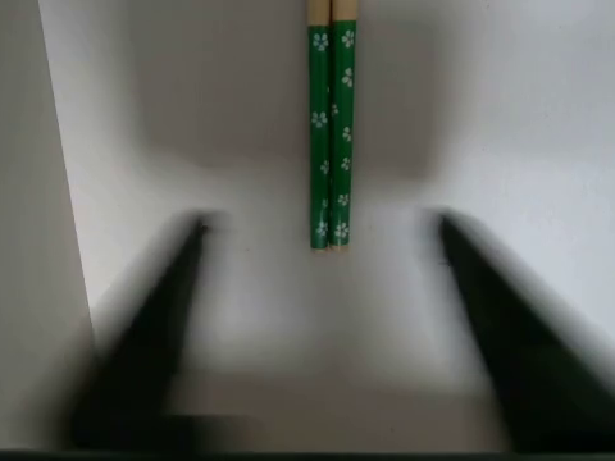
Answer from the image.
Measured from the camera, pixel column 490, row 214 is 16.0 cm away.
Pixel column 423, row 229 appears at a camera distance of 16.3 cm.
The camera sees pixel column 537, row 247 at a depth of 16.5 cm.
